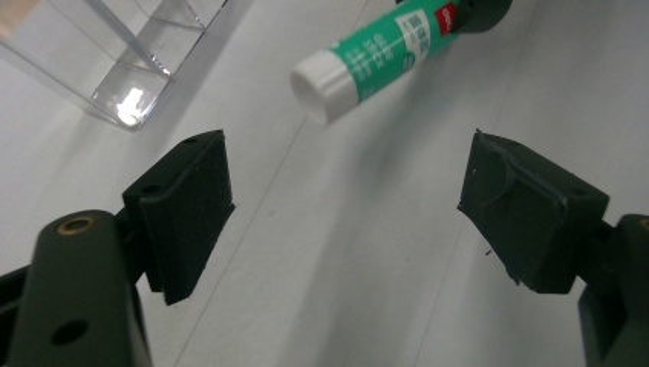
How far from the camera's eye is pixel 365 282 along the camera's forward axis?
14.4cm

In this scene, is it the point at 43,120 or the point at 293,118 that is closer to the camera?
the point at 293,118

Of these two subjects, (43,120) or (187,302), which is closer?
(187,302)

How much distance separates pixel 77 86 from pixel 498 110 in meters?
0.27

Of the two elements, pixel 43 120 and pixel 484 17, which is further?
pixel 43 120

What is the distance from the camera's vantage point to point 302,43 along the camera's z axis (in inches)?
8.00

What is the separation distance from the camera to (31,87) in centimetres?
25.4

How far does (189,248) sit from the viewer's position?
0.267 ft

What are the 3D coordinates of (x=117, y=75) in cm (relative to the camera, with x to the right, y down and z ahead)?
(-14.5, -7.6, 23.0)

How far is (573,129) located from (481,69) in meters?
0.05

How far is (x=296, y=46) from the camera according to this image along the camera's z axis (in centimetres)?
20.4

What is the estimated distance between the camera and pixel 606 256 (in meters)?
0.07

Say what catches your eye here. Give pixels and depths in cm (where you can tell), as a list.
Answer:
- glue stick [374, 52]: 12.1 cm
- clear box [115, 61]

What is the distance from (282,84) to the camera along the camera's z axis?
195mm

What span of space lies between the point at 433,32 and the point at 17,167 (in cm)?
27.2

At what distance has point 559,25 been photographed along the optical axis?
0.17 meters

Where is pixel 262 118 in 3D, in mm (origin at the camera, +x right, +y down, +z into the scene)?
(-35, -37, 189)

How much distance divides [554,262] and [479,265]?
0.07 meters
